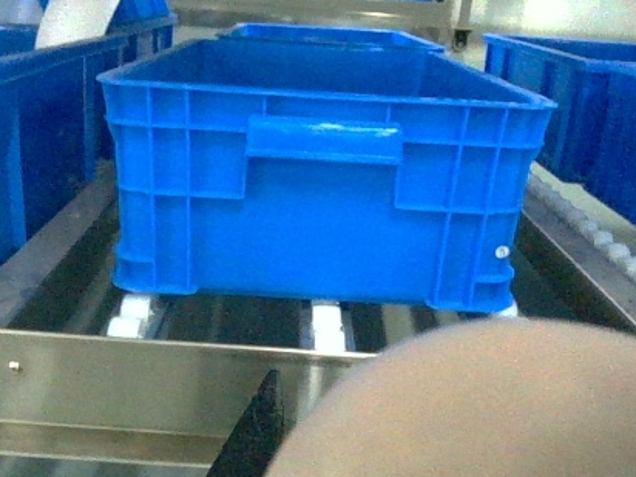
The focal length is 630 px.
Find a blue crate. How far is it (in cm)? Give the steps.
Position in the image: (270, 158)
Edges: (118, 160), (523, 184)
Apparent span = sqrt((523 - 118)^2 + (184 - 160)^2) = 406 px
Actual span: about 28.8 cm
Distance = focal length * actual span / apparent span = 630 * 28.8 / 406 = 44.7 cm
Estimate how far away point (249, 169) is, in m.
0.44
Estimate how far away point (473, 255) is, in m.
0.47
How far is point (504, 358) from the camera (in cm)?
7.5
